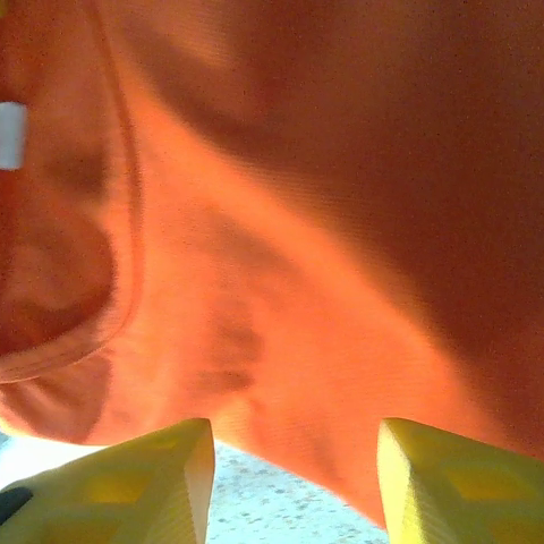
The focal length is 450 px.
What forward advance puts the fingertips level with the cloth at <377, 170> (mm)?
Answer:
The cloth at <377, 170>: 69 mm.
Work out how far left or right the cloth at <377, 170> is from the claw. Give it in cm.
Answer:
It's 2.6 cm right.
